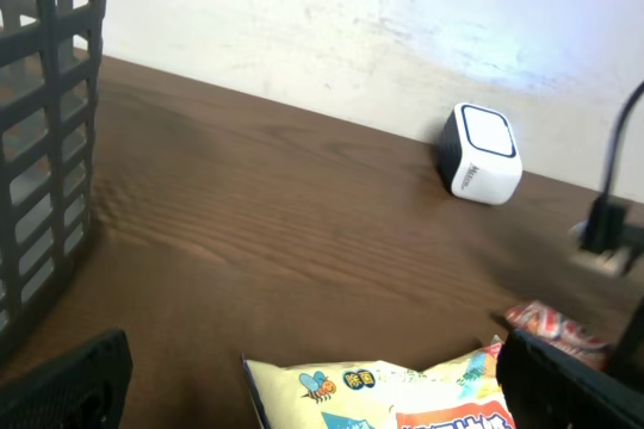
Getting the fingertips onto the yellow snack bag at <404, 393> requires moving 5.2 centimeters to the right, 11.0 centimeters down and 7.7 centimeters forward.
